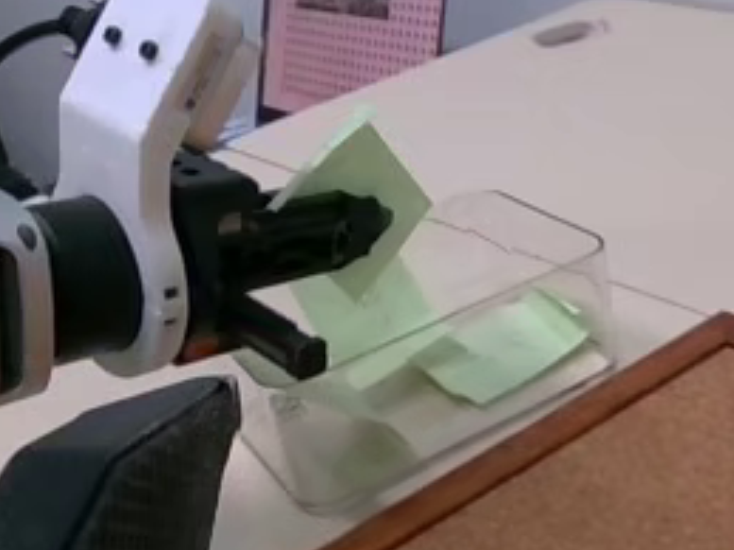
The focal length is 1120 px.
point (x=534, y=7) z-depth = 0.92 metres
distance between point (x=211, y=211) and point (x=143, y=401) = 0.24 metres
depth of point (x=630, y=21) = 0.80 metres
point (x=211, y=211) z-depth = 0.33 metres
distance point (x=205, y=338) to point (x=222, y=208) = 0.04 metres
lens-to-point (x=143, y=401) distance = 0.09 metres
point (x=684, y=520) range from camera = 0.32 metres
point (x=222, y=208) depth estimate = 0.33 metres
